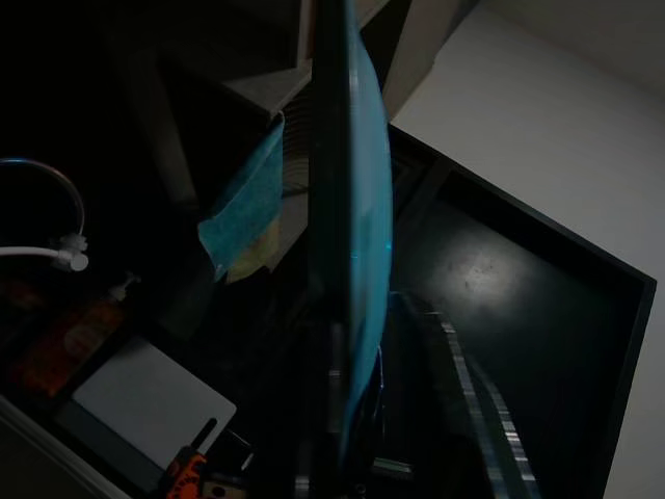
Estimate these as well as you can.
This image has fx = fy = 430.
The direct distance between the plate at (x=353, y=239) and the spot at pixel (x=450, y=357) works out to three centimetres.
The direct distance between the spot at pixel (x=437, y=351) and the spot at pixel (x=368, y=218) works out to three centimetres.
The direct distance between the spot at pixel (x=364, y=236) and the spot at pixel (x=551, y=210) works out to one hundred forty-two centimetres.
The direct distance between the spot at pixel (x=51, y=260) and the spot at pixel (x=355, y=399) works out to seventy centimetres.
